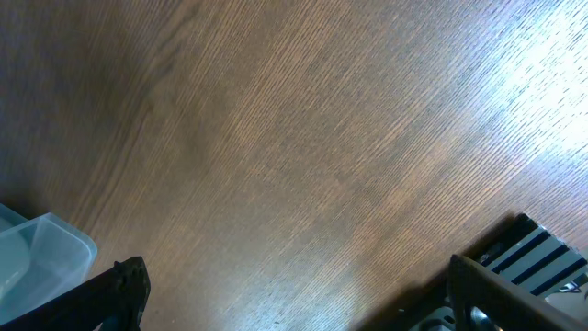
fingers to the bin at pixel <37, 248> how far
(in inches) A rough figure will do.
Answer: 16
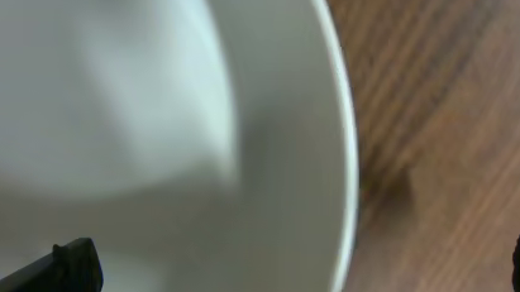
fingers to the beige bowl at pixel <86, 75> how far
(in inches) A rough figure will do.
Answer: 4
